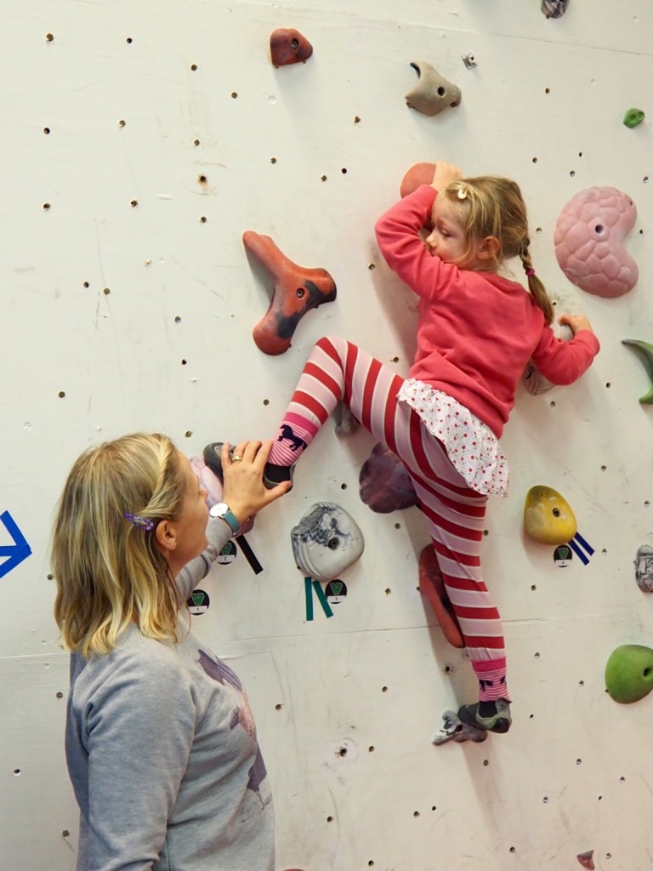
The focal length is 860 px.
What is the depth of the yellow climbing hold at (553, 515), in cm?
154.9
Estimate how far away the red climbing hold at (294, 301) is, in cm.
135.3
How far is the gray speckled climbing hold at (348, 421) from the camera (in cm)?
141.6
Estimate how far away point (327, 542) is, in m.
1.400
